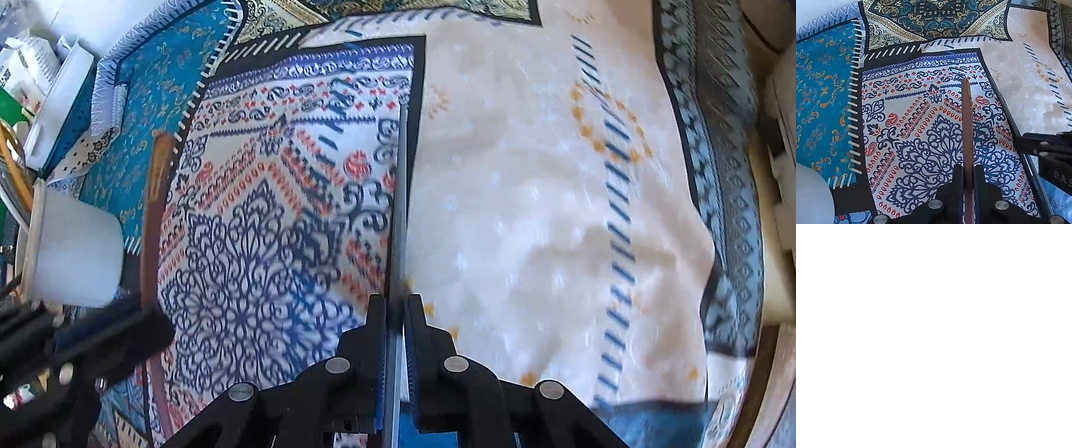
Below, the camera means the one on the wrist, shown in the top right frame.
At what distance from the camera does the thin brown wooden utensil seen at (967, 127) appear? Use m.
0.128 m.
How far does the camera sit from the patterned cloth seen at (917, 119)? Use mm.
193 mm.
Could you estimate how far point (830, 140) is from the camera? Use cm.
18.1 cm.
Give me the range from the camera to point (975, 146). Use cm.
18.3 cm.
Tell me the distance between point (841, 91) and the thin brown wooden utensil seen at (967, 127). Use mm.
175 mm.
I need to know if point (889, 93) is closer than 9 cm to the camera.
Nope.
